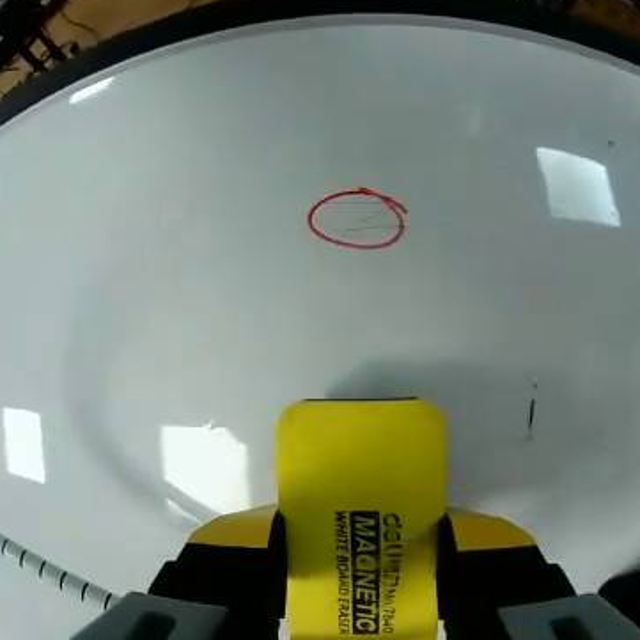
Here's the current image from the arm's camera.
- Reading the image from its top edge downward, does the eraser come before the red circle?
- no
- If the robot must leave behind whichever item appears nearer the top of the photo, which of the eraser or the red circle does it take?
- the eraser
